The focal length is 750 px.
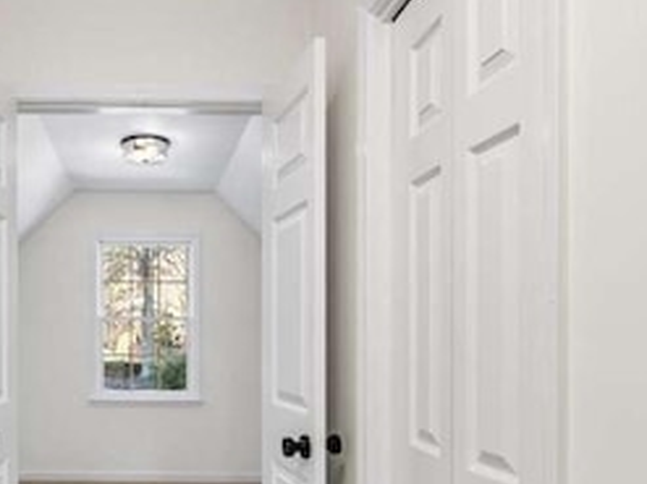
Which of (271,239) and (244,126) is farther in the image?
(244,126)

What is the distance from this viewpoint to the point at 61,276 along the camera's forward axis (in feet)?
21.0

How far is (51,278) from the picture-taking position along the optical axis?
20.9 ft

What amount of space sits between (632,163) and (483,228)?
433 millimetres

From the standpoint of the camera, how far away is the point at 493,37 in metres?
1.49

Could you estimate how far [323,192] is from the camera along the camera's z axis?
80.0 inches

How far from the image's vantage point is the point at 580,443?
1.10m

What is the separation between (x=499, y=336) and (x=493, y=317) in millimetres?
37

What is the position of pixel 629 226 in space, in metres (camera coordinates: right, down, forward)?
(0.36, -0.01, 1.07)

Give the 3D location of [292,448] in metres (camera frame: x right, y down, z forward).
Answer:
(-0.09, 0.58, 2.10)

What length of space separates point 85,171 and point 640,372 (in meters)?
5.42

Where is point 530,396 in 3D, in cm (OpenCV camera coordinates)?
(31, 25, 129)

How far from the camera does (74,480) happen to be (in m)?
6.15

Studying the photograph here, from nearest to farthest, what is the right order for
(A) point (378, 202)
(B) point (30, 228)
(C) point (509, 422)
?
(C) point (509, 422) → (A) point (378, 202) → (B) point (30, 228)

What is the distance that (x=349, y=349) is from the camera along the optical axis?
210cm

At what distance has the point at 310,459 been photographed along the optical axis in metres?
2.04

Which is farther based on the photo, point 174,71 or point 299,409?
point 174,71

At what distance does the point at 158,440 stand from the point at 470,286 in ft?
17.8

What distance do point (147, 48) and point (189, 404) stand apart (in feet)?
14.6

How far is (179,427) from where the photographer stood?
21.2 feet

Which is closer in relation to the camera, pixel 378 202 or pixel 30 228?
pixel 378 202

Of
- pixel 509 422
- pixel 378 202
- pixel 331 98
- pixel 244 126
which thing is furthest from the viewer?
pixel 244 126

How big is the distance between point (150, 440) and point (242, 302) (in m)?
1.48
